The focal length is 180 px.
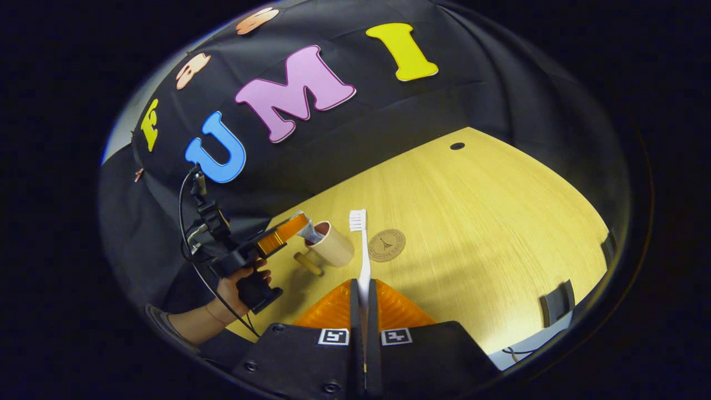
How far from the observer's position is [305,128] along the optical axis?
57.3 cm

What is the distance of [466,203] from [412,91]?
1.563ft

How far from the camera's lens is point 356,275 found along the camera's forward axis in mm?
364

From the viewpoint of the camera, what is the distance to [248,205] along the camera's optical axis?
797mm

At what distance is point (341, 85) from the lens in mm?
465

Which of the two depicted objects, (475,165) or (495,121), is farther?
(495,121)

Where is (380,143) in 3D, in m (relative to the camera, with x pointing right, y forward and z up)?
(0.093, 0.652, 0.271)

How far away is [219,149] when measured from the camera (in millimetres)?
556

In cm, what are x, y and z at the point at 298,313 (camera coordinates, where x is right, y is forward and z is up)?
(-14.3, 34.7, -30.2)

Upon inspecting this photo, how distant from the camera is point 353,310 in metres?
0.095

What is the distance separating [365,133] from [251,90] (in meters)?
0.472

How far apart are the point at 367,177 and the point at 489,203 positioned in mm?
483

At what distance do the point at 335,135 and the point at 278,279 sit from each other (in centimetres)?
60.6

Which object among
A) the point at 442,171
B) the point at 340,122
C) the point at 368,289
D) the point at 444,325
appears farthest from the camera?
the point at 340,122

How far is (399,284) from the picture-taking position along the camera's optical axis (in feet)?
0.959

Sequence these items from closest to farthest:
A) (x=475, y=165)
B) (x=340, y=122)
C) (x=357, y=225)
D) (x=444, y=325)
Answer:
(x=444, y=325), (x=357, y=225), (x=475, y=165), (x=340, y=122)

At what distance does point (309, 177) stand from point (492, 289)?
0.748 m

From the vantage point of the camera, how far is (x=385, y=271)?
0.333 meters

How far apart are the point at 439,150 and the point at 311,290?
25.32 inches

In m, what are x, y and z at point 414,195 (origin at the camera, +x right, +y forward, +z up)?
(0.158, 0.465, 0.031)

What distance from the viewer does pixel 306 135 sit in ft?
1.954

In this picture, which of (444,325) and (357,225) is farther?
(357,225)

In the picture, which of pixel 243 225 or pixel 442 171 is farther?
pixel 243 225
